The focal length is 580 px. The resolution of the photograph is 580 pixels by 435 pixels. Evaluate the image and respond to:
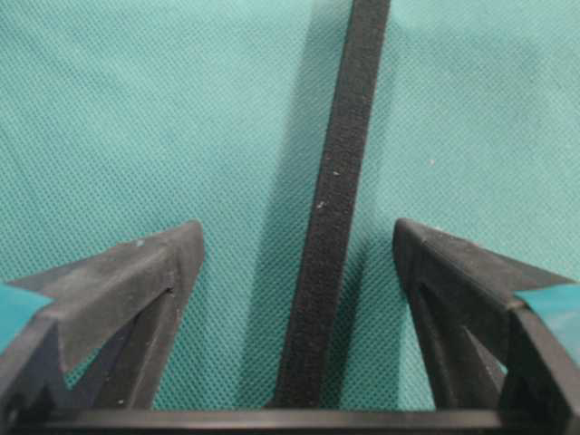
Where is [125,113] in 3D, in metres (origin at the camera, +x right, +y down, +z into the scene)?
(-0.044, -0.028, 0.163)

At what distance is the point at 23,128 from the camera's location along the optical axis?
0.160 meters

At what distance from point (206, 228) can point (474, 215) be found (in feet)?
0.241

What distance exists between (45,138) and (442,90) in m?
0.113

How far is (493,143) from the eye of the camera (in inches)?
6.42

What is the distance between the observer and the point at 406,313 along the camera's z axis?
15.4cm

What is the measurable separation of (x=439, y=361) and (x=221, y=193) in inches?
2.83

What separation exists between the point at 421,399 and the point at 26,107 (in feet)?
0.455

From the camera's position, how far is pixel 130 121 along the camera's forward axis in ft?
0.532

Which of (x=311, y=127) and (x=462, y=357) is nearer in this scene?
(x=462, y=357)

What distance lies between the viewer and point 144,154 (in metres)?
0.160

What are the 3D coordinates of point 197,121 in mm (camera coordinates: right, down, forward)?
(-24, -26, 165)

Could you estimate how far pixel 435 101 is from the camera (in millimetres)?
166

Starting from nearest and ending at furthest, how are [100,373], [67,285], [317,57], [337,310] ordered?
[67,285]
[100,373]
[337,310]
[317,57]

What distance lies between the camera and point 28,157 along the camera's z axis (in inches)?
6.23

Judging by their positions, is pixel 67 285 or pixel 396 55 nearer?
pixel 67 285

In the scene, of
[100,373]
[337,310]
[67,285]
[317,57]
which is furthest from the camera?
[317,57]

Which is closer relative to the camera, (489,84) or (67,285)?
(67,285)

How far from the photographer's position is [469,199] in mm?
158

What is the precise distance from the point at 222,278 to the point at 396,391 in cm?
5.7

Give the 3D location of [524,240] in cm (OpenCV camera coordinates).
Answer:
(6.7, 0.8, 15.8)

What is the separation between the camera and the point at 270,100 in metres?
0.167

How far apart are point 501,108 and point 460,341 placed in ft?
0.252
